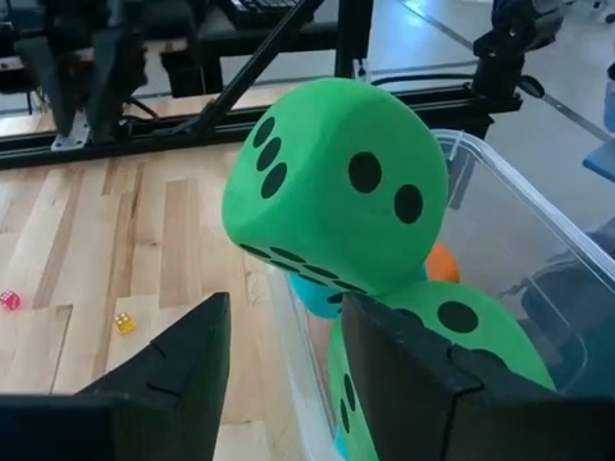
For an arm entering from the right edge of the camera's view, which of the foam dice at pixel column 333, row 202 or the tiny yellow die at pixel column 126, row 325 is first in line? the foam dice
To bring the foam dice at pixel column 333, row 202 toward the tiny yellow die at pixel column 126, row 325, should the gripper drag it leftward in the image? yes
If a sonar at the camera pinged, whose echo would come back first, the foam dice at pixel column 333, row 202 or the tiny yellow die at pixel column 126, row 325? the foam dice
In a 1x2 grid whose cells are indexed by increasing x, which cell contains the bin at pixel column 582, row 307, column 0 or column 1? column 1
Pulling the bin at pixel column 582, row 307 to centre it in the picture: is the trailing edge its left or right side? right
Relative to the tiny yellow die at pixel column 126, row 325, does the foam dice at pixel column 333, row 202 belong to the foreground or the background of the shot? the foreground
